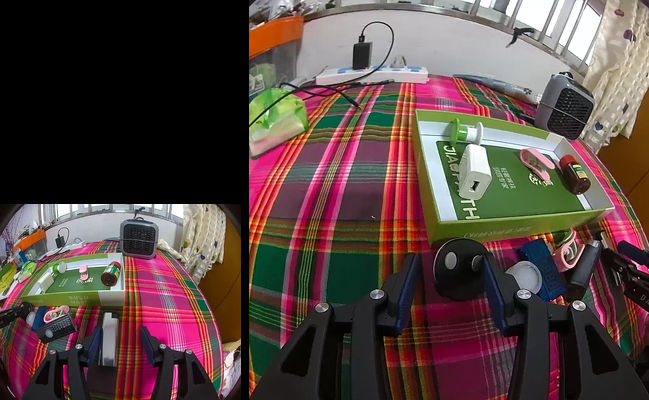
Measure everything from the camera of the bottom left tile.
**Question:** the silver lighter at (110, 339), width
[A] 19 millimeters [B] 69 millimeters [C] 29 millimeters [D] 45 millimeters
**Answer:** [A]

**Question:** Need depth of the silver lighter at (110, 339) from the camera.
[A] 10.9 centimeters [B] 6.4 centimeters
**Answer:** [A]

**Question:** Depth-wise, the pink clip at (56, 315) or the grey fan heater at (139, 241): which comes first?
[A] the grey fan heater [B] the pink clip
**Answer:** [B]

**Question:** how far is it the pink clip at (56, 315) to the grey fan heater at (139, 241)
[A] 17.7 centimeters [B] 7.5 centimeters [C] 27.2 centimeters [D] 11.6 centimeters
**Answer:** [C]

